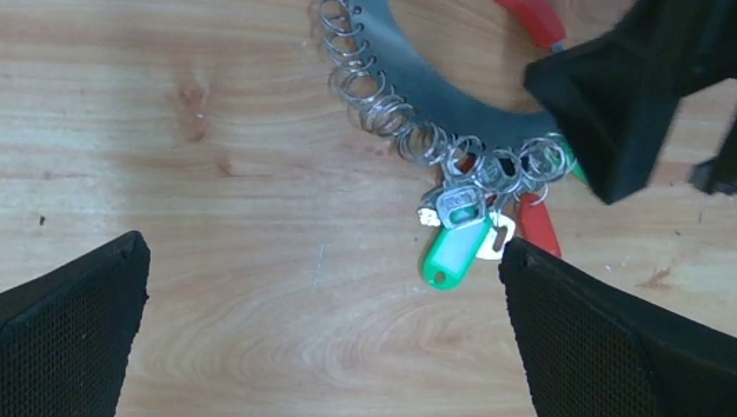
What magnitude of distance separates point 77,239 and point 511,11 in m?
0.24

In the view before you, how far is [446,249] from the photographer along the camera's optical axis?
0.31 meters

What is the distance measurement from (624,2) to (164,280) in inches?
11.17

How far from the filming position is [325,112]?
28.4 cm

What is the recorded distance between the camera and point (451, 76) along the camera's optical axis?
0.995 feet

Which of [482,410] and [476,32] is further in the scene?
[482,410]

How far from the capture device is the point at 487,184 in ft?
1.01

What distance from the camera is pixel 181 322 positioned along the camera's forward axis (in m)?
0.28

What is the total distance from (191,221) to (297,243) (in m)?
0.05

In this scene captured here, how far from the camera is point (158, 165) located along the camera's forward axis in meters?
0.26

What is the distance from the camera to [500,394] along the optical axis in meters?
0.34

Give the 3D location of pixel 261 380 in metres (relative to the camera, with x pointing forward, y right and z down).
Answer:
(0.294, -0.053, 0.084)

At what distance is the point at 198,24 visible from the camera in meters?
0.26

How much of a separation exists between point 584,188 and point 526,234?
0.04 meters

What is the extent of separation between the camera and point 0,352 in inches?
3.15

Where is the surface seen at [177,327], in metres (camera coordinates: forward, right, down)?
(0.276, -0.090, 0.056)

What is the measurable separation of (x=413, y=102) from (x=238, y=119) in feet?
0.28

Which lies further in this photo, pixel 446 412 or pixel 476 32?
pixel 446 412

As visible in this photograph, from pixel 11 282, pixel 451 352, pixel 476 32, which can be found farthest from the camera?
pixel 451 352

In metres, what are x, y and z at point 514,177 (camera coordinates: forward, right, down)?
(0.312, 0.074, -0.016)

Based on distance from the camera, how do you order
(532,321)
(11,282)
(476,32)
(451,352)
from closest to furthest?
(532,321), (11,282), (476,32), (451,352)

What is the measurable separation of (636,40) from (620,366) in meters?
0.14

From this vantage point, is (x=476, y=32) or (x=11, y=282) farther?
(x=476, y=32)
